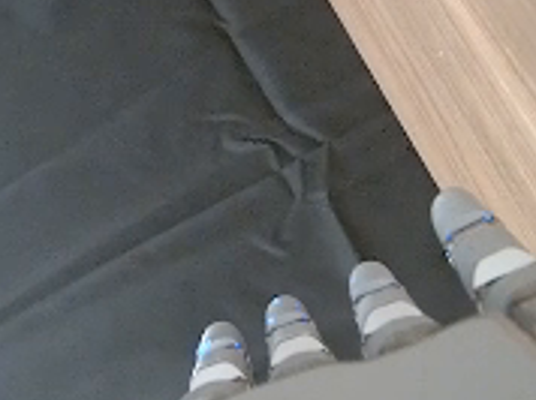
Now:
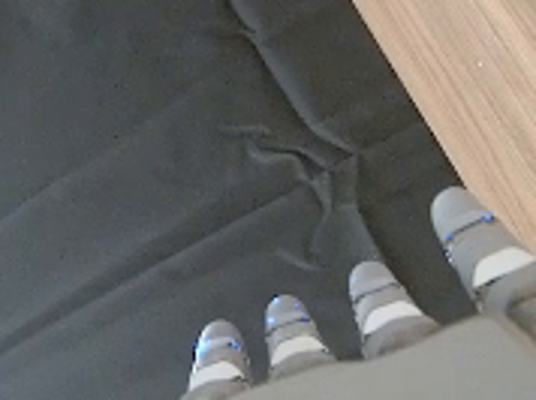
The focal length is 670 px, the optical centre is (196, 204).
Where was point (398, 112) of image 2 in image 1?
[368, 103]
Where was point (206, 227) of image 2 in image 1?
[179, 213]
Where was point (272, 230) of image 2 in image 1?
[244, 216]
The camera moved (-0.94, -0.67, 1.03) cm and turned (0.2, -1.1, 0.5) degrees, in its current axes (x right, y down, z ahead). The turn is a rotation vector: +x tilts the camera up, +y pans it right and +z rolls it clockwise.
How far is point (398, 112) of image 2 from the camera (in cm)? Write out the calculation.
Match in image 1: (368, 103)
Lens distortion: small, but non-square pixels can throw off triangulation
Estimated depth ≈ 47.0 cm
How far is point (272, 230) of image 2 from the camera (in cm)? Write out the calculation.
Match in image 1: (244, 216)
Lens distortion: small
With the camera's turn undone = (244, 216) rotated by (-0.2, 1.1, -0.5) degrees = (257, 218)
Disparity in x = 257 − 272 = -15 px
Pixels from centre = 257 − 196 = 61 px
Depth = (focal length × move right − pixels from centre × move ahead) / disparity = (670 × (-0.94) − 61 × 1.03) / (-15) = (-629.8 − 62.83) / (-15) = -692.63 / (-15) = 46.2 cm
